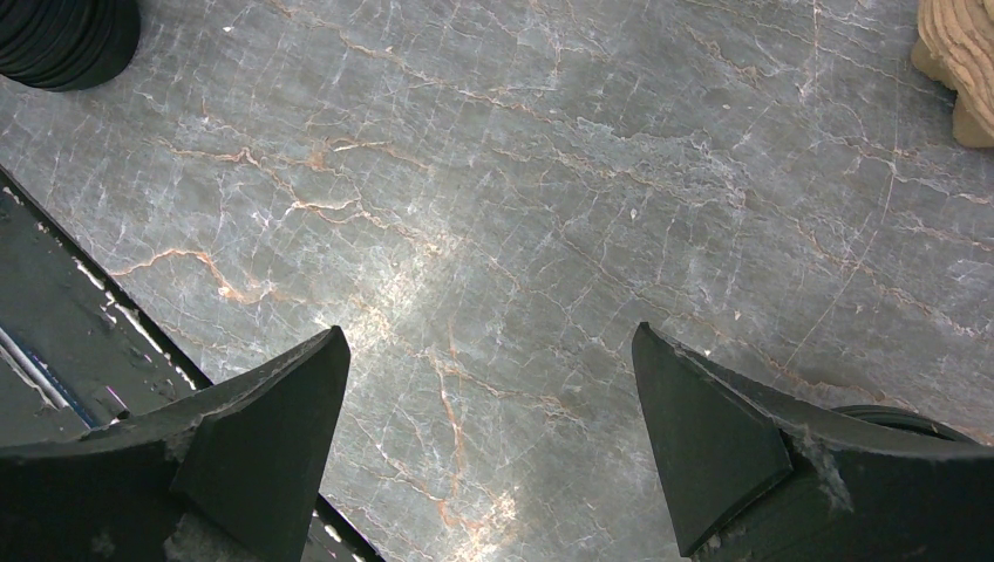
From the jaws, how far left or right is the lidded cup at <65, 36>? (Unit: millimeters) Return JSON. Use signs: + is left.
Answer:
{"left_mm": 233}
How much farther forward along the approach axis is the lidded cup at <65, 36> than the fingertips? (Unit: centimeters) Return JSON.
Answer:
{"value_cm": 19.6}
